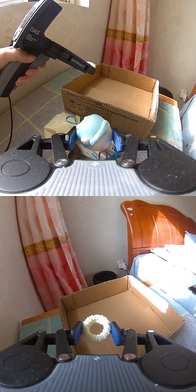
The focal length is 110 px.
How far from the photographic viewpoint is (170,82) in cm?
105.3

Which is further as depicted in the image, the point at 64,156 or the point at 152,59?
the point at 152,59

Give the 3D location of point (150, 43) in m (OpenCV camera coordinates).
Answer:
(0.541, -0.570, 0.972)

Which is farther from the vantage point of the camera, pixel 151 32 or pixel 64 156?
pixel 151 32

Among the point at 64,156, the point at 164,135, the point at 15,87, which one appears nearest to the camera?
the point at 64,156

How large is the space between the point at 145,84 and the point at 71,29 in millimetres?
433

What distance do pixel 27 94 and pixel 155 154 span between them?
47.3 cm

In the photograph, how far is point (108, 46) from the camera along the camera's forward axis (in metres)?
0.809

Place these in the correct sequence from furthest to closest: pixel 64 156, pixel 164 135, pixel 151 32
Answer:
pixel 151 32 > pixel 164 135 > pixel 64 156

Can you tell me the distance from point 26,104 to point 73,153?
10.37 inches

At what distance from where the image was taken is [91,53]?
730mm

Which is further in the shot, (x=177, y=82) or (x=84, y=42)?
(x=177, y=82)

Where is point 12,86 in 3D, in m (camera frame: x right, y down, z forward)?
(-0.137, -0.020, 0.142)

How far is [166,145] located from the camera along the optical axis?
0.077 metres

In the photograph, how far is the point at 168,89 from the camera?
1104mm

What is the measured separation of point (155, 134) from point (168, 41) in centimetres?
104.7

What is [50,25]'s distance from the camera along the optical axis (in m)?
0.360

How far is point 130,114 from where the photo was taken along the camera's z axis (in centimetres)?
23.1

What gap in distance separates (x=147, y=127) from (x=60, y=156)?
0.695 feet

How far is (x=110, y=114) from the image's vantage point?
0.841 ft

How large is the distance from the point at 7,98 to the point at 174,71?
53.44 inches

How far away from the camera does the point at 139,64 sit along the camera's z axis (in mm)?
844

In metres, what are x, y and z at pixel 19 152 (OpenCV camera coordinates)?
(-0.055, 0.038, 0.057)
